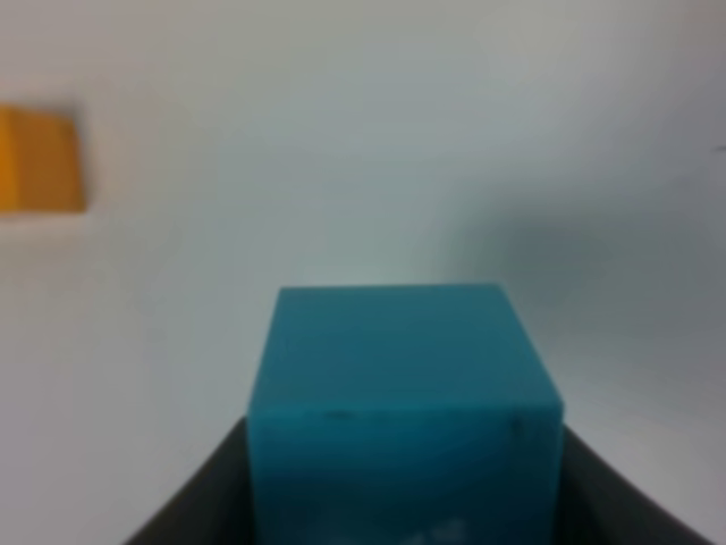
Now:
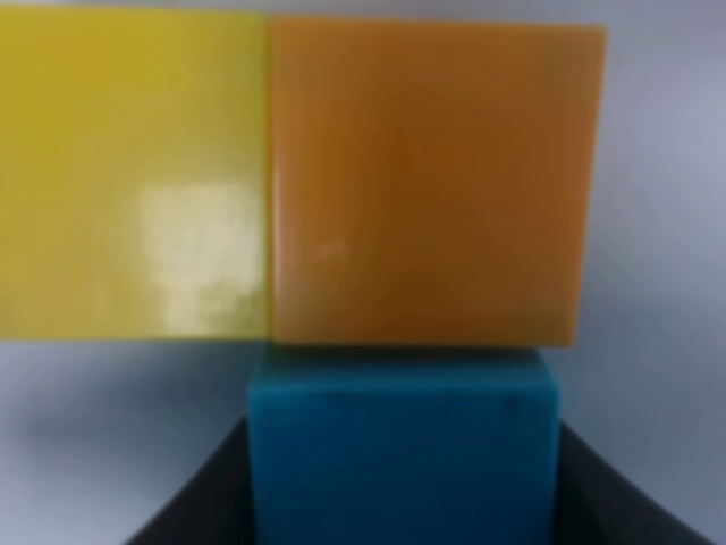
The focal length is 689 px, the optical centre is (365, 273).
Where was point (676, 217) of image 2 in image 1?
[137, 188]
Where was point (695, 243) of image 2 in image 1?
[147, 198]
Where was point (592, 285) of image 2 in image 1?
[110, 223]
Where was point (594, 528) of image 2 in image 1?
on the gripper
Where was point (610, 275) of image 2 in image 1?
[117, 217]
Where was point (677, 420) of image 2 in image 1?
[157, 283]
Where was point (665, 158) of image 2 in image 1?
[128, 163]
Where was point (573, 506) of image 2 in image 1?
on the gripper
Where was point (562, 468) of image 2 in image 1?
on the gripper
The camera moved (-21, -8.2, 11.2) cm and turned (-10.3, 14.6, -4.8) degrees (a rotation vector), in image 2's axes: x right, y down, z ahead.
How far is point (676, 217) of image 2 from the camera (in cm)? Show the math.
In image 1: (137, 188)
Lens distortion: small
Without the rotation = (137, 188) rotated by (10.3, -14.6, 4.8) degrees = (-82, 6)
Shift in x = -82 - 676 = -758 px
Pixels from centre = -82 - 365 = -447 px
Depth = (focal length × move right - pixels from centre × move ahead) / shift = (689 × (-21) - (-447) × 11.2) / (-758) = (-14469 - (-5006.4)) / (-758) = -9462.6 / (-758) = 12.5 cm
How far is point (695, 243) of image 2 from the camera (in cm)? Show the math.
In image 1: (147, 198)
Lens distortion: small
Without the rotation = (147, 198) rotated by (10.3, -14.6, 4.8) degrees = (-69, 20)
Shift in x = -69 - 695 = -764 px
Pixels from centre = -69 - 365 = -434 px
Depth = (focal length × move right - pixels from centre × move ahead) / shift = (689 × (-21) - (-434) × 11.2) / (-764) = (-14469 - (-4860.8)) / (-764) = -9608.2 / (-764) = 12.6 cm
